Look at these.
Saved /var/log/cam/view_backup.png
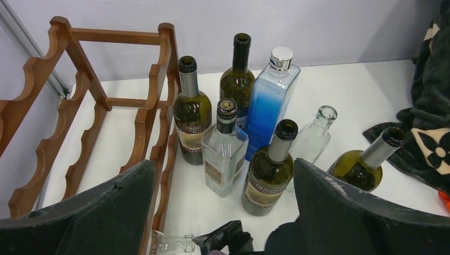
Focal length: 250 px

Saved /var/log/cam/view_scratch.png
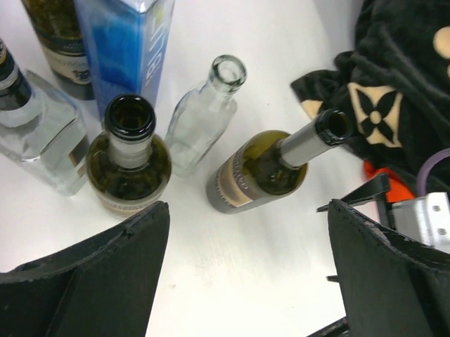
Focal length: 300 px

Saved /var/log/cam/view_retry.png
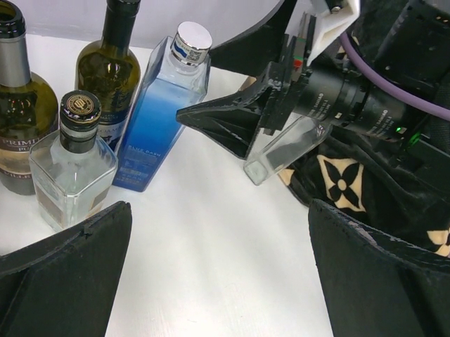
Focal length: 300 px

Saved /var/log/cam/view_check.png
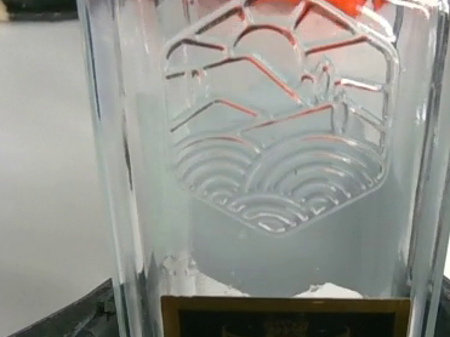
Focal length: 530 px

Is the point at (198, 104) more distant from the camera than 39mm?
Yep.
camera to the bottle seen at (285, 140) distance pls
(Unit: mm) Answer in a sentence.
It's roughly 87mm from the lens.
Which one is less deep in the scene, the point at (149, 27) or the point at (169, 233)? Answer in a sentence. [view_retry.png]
It's the point at (169, 233).
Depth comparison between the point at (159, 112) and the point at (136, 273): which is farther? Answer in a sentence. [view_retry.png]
The point at (136, 273) lies farther out.
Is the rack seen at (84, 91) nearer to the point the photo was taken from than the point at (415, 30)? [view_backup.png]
Yep.
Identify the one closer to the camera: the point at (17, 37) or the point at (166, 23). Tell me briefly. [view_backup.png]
The point at (166, 23).
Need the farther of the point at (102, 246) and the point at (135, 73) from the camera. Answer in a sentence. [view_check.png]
The point at (102, 246) is further away.
